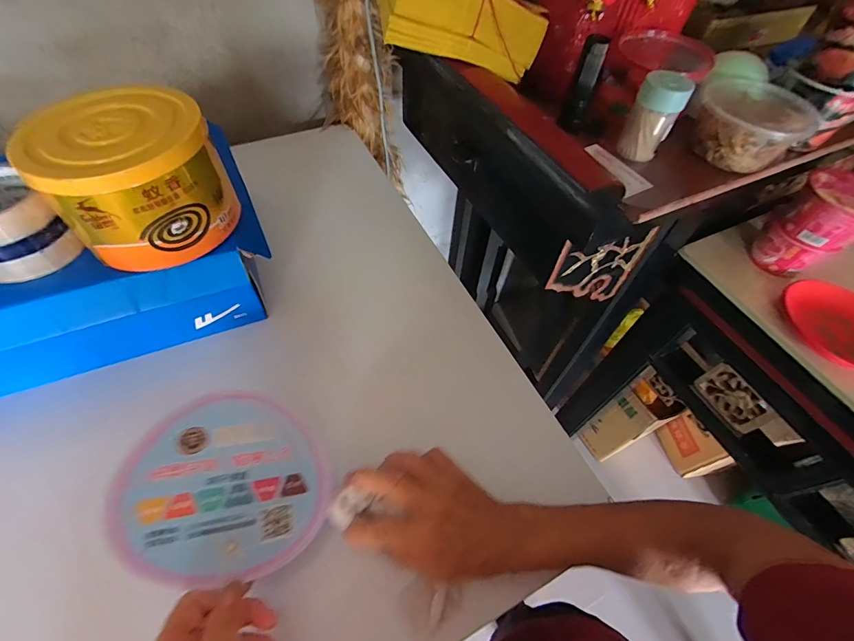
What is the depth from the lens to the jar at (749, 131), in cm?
46.8
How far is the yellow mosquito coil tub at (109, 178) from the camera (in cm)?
35.3
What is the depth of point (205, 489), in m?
0.33
